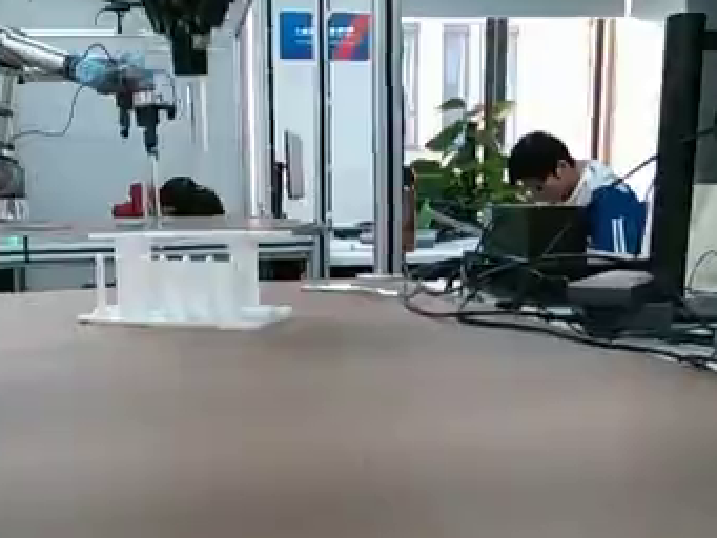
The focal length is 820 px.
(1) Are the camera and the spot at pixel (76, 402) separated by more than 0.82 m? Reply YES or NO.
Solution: NO
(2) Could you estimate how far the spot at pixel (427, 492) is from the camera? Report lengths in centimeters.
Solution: around 35 cm
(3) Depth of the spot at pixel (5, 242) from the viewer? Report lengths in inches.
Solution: around 75 in
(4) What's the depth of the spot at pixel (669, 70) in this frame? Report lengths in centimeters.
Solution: around 97 cm
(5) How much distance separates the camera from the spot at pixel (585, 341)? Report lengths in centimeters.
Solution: around 74 cm
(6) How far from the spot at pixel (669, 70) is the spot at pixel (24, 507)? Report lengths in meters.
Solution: around 0.87 m
